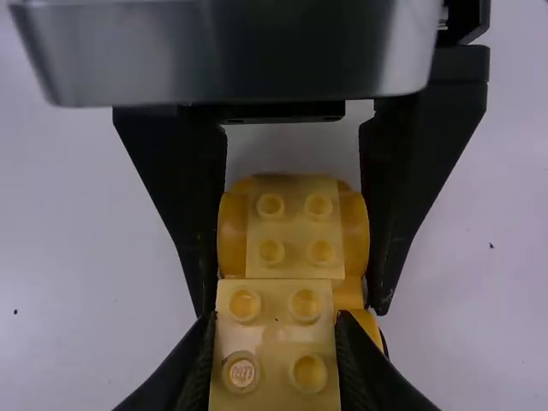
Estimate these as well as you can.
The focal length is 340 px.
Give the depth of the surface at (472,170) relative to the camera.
Around 16.7 centimetres

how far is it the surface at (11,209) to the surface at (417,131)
Around 18.3 centimetres

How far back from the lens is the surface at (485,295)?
Around 14.0 centimetres

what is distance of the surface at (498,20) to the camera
Around 21.4 centimetres

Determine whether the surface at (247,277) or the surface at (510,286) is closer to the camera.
The surface at (247,277)

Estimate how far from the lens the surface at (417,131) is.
Around 9.2 centimetres

